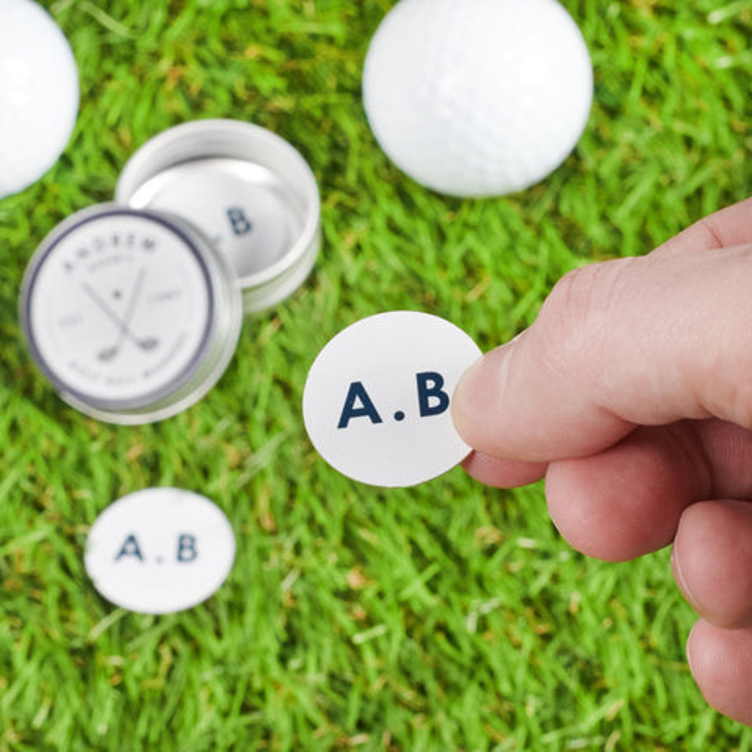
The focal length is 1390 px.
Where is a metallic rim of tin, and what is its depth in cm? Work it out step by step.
Location: (202, 357)
Opposite edges: (41, 243), (218, 379)
Size in the image = sqrt((218 - 41)^2 + (379 - 243)^2) = 223 px
True size ≈ 4.0 cm
Distance from the camera = focal length * true size / size in the image = 1390 * 4.0 / 223 = 24.9 cm
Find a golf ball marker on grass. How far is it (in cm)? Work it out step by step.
Location: (160, 550)
Opposite edges: (85, 563), (234, 539)
Size in the image = sqrt((234 - 85)^2 + (563 - 539)^2) = 151 px
True size ≈ 2.9 cm
Distance from the camera = focal length * true size / size in the image = 1390 * 2.9 / 151 = 26.7 cm
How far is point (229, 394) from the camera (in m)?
0.266
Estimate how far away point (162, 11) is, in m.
0.273
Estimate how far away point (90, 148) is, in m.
0.272
